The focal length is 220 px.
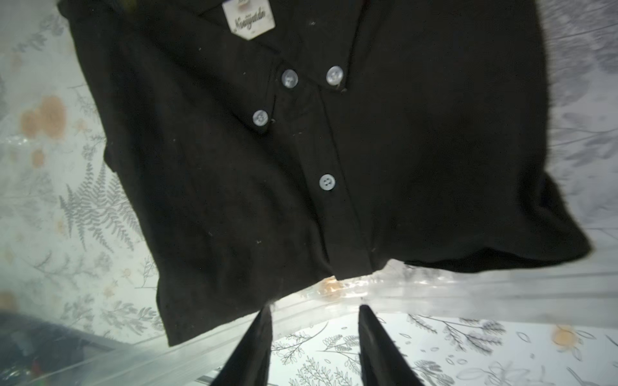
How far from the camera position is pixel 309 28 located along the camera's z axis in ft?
0.457

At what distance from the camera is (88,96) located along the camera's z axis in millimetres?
237

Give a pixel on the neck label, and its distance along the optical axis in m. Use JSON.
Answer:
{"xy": [248, 18], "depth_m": 0.147}

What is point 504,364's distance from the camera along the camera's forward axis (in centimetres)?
16.8

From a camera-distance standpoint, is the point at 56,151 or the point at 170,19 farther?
the point at 56,151

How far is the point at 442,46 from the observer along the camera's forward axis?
12.5cm

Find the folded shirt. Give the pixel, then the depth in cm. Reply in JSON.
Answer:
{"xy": [367, 150], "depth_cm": 14.5}

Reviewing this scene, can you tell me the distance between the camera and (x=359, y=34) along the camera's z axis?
0.135 meters

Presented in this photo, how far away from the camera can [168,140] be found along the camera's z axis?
143 mm

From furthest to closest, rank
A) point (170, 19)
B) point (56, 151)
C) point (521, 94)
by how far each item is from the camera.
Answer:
point (56, 151), point (170, 19), point (521, 94)

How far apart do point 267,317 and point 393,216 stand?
0.100 metres

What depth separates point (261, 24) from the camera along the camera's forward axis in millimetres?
147

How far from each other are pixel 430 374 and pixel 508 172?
0.536ft

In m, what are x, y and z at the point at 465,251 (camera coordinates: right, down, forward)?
(0.097, 0.033, 0.136)

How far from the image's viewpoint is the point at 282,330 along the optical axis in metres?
0.209

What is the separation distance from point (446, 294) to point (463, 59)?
0.512 ft

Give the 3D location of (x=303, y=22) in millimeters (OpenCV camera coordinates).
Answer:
(-5, -104, 140)

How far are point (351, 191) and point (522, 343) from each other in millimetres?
171

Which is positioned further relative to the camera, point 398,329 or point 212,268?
point 398,329
